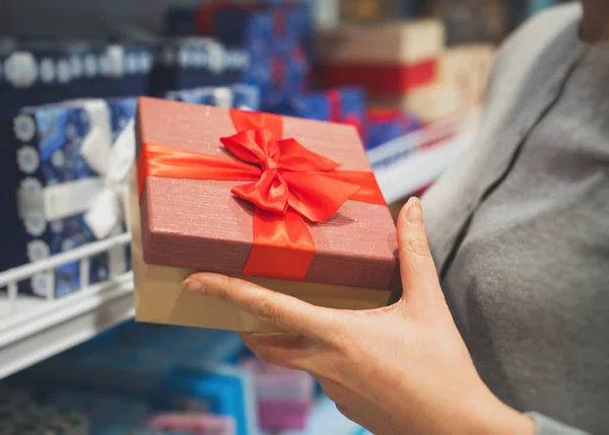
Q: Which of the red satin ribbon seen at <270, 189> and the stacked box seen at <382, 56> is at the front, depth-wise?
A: the red satin ribbon
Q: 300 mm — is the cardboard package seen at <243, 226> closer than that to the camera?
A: no
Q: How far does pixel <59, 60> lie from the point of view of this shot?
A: 729 mm
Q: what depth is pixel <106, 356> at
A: 894 mm
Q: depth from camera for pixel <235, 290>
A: 579 mm
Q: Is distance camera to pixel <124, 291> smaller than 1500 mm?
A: yes
